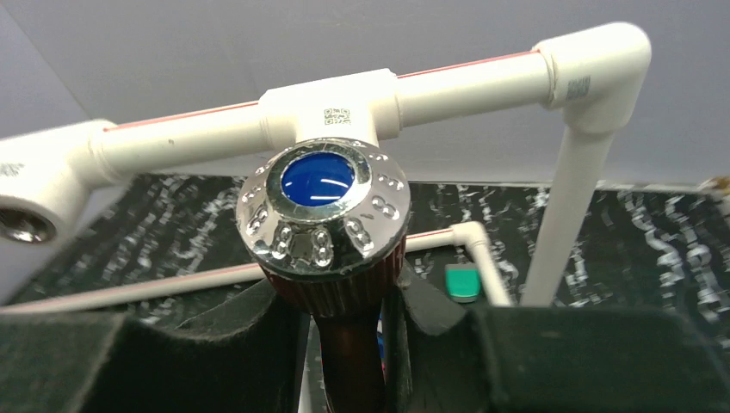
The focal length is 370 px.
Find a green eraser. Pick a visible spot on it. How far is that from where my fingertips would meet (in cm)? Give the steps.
Where the fingertips would meet: pixel (345, 254), depth ≈ 14.9 cm
Green eraser: pixel (462, 273), depth ≈ 52.2 cm
Forward = object depth − fingertip depth = 52.2 − 14.9 = 37.3 cm
Right of the fingertips ≈ 14.3 cm
Down from the fingertips ≈ 7.0 cm
Total distance = √(forward² + right² + down²) = √(37.3² + 14.3² + 7.0²) = 40.6 cm
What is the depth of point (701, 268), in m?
0.50
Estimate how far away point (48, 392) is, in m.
0.03
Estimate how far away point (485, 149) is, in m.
0.64
